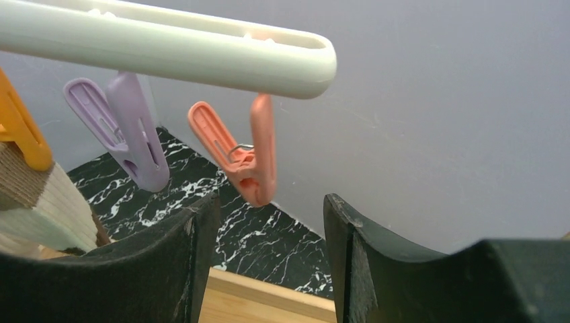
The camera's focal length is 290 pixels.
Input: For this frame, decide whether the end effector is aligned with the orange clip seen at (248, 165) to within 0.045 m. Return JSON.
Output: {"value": true}
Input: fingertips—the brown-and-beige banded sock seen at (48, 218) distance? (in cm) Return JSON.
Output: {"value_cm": 10.8}
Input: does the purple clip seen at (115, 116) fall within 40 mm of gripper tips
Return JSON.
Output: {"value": false}
